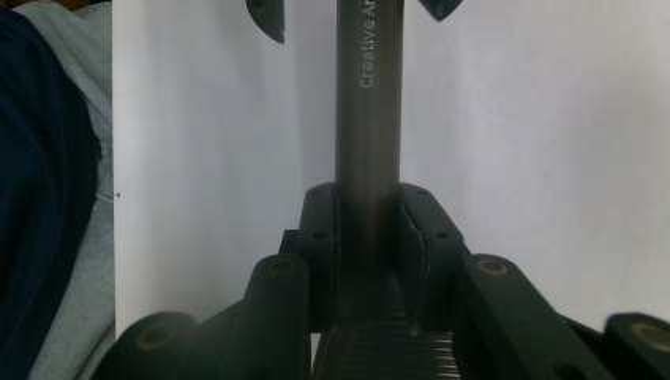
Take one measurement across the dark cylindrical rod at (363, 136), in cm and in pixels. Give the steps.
Physical size ≈ 1.5 cm
Edge pixels: (337, 136), (399, 138)
Size in pixels = √((399 - 337)² + (138 - 136)²) = 62 px
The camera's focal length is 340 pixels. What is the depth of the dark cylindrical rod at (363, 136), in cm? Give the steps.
Depth = focal length × physical size / size in pixels = 340 × 1.5 / 62 = 8.2 cm
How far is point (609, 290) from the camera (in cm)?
15.2
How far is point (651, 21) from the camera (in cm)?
15.7
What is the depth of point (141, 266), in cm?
15.5
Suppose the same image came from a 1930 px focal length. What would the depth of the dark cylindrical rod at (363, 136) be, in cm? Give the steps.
Depth = focal length × physical size / size in pixels = 1930 × 1.5 / 62 = 46.7 cm
